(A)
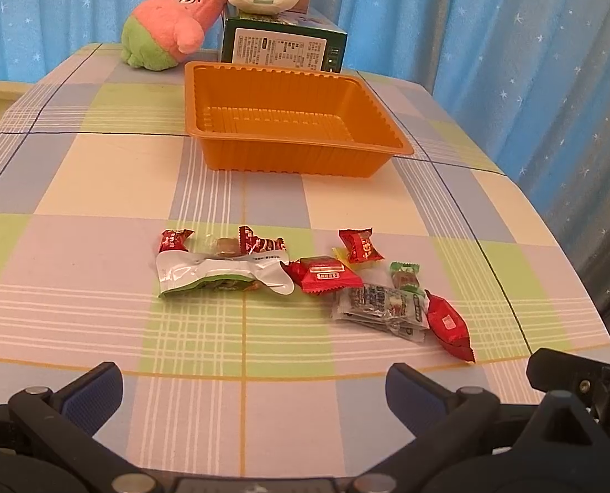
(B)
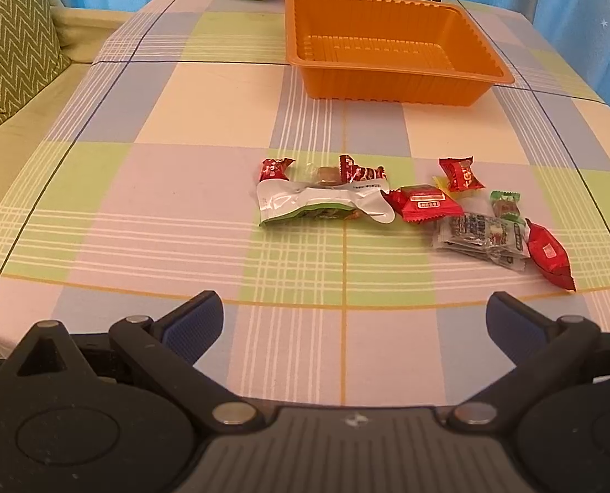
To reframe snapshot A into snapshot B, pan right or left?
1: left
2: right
1

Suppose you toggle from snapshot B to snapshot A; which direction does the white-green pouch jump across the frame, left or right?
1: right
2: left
2

